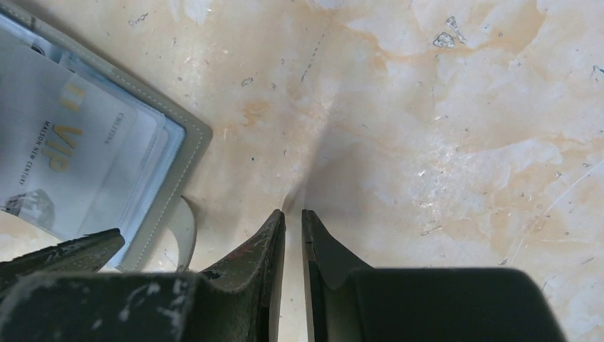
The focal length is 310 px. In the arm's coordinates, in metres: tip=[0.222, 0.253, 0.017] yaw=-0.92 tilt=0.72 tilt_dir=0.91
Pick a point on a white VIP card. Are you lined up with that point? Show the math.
White VIP card: pixel (65, 122)
Spot straight below the gripper: (296, 212)
Offset right in the image ~ -0.112 m
Offset up in the image ~ 0.044 m
Image right, in the arm's axes = (cos(yaw), sin(yaw)) = (cos(-0.92), sin(-0.92)) = (0.606, -0.796)
Image up, in the arm's axes = (-sin(yaw), cos(yaw)) = (0.796, 0.606)
Move = offset right * image right + offset up * image up = -0.112 * (0.606, -0.796) + 0.044 * (0.796, 0.606) = (-0.033, 0.116) m
New position = tip + move = (0.222, 0.253) + (-0.033, 0.116) = (0.189, 0.369) m
Distance to move = sqrt((-0.033)**2 + 0.116**2) = 0.121 m
Lined up (within 0.02 m)? 0.121 >= 0.02, so no
